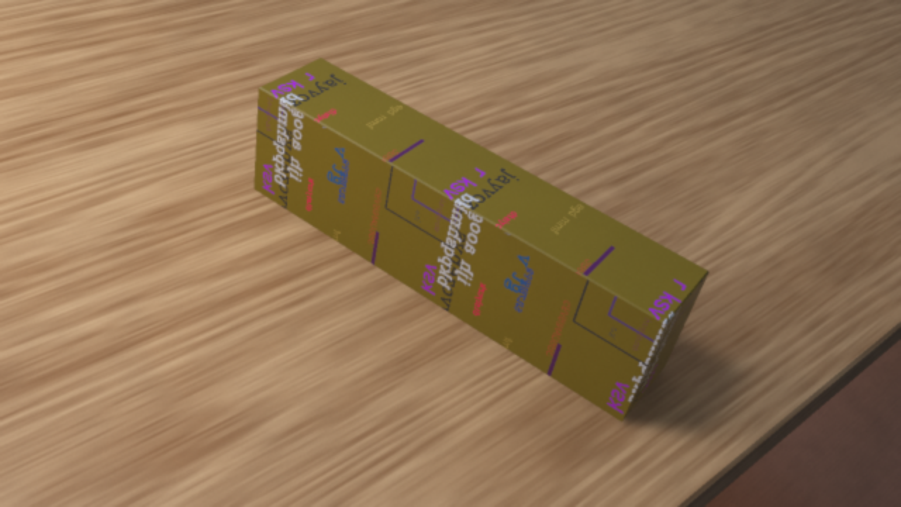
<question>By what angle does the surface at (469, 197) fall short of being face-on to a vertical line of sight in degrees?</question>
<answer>1 deg</answer>
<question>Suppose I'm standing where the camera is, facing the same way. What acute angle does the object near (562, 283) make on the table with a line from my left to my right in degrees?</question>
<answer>36 deg</answer>
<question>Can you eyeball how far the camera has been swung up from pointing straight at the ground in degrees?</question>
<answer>50 deg</answer>
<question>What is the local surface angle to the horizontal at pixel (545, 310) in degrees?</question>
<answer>90 deg</answer>
